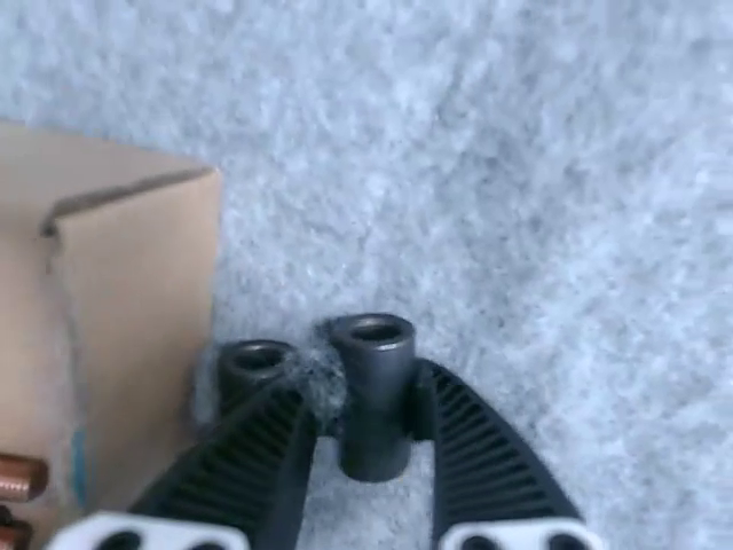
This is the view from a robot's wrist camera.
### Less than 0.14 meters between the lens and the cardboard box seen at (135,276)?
yes

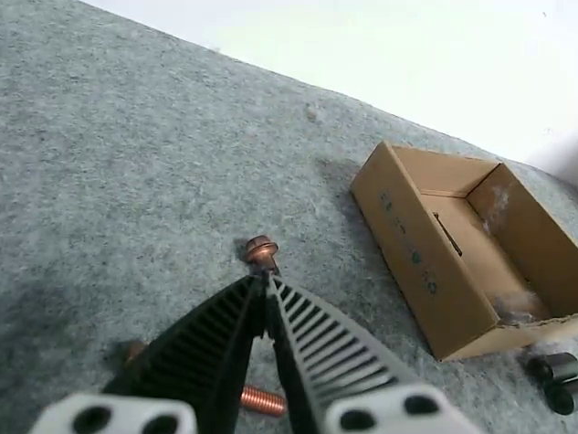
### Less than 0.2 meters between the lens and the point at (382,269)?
no

